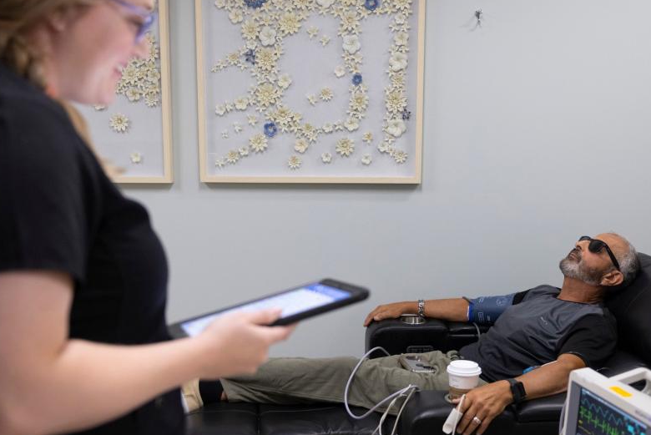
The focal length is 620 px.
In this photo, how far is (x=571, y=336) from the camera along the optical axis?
2245 mm

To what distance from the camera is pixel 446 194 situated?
9.65 ft

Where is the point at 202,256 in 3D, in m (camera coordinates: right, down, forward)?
(-0.61, 0.19, 3.08)

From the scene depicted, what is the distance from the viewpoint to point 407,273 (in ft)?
9.86

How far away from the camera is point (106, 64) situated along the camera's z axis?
715 mm

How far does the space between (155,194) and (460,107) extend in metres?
1.51

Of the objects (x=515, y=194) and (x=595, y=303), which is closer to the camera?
(x=595, y=303)

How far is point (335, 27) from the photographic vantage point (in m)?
2.88

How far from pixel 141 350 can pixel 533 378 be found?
166 cm

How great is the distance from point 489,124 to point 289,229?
1.06 metres

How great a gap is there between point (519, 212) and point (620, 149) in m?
0.52

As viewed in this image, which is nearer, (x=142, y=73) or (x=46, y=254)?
(x=46, y=254)

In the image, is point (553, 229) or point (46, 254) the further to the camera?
point (553, 229)

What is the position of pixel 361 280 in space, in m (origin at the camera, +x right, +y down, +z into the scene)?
(0.18, 0.31, 3.01)

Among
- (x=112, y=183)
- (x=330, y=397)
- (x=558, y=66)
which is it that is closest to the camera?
(x=112, y=183)

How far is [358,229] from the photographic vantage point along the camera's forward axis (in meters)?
2.99

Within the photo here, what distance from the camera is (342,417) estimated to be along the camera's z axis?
2.19 metres

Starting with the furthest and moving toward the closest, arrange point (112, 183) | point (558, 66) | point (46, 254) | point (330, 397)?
point (558, 66) → point (330, 397) → point (112, 183) → point (46, 254)

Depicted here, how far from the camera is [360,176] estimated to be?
294cm

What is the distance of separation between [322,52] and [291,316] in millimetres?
2269

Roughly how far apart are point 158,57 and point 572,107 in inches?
75.6

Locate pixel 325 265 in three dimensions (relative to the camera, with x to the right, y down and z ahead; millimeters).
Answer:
(2, 232, 3034)

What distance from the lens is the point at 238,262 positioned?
3073 millimetres
